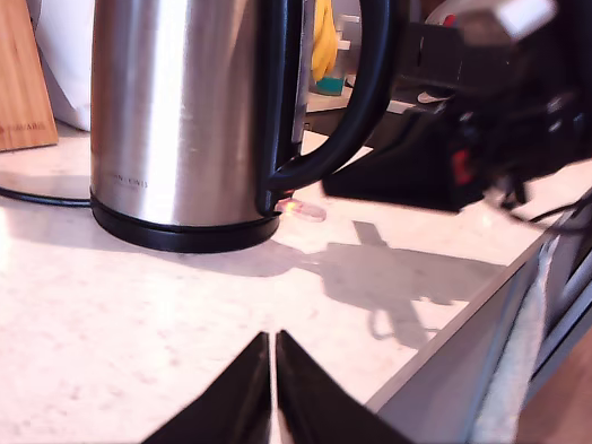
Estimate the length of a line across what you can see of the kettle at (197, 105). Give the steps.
True size: about 19.4 cm
Edges: (92, 105), (386, 105)
Size in the image = 386 - 92 = 294 px
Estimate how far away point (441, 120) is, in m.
0.330
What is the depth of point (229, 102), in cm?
32.1
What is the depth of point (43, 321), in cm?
26.7
